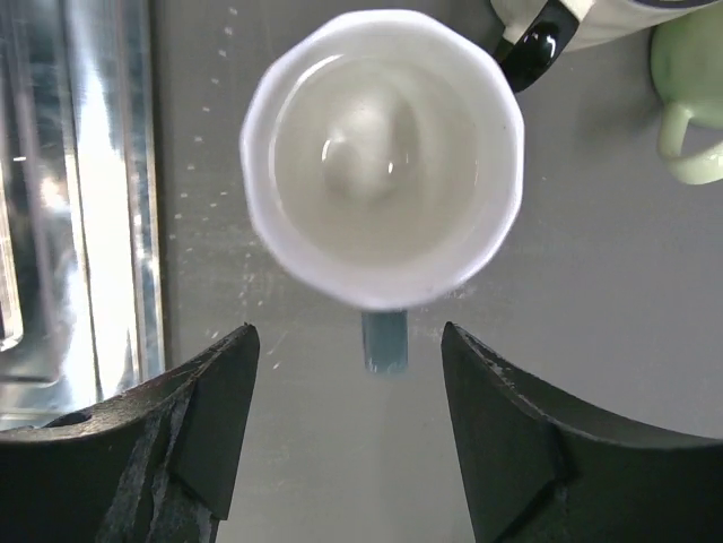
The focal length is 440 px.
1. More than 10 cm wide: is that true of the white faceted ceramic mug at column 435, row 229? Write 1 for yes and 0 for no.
0
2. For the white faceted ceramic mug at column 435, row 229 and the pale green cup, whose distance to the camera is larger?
The pale green cup, I'd say.
